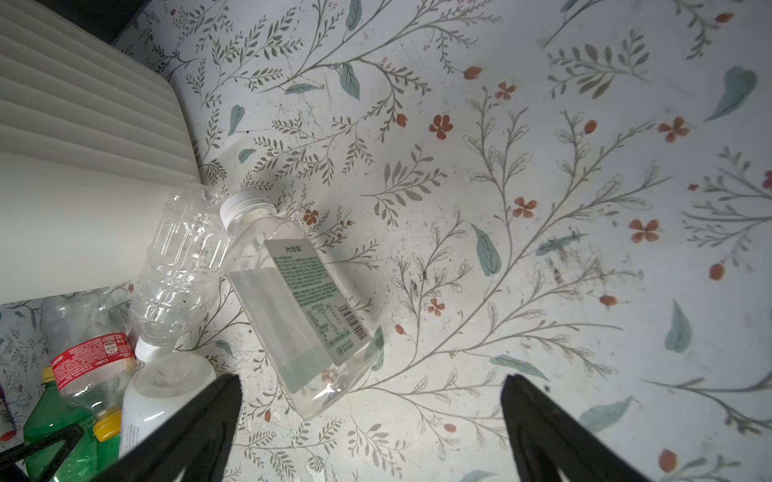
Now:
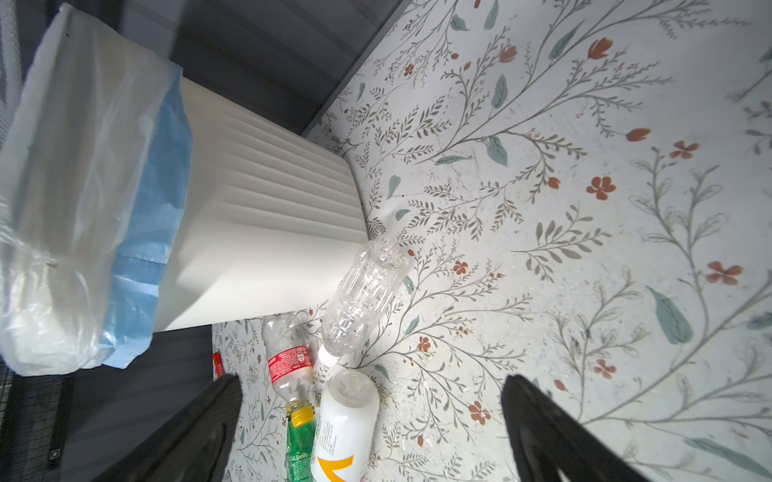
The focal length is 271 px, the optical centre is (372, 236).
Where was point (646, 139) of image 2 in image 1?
[478, 78]
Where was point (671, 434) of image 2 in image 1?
[481, 357]
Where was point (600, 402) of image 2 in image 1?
[431, 339]
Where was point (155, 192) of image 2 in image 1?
out of view
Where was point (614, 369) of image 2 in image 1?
[443, 306]
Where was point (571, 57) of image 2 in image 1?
out of view
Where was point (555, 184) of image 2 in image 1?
[403, 122]
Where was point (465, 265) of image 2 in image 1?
[315, 214]
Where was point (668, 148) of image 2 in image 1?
[494, 88]
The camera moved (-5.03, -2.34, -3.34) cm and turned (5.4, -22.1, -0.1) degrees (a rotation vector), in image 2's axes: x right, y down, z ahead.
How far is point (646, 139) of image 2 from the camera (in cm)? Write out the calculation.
In image 1: (478, 78)
Lens distortion: small, but non-square pixels can throw off triangulation
Depth ~ 18.9 cm
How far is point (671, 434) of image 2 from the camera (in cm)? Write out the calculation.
In image 1: (481, 357)
Lens distortion: small, but non-square pixels can throw off triangulation
Depth ~ 16.8 cm
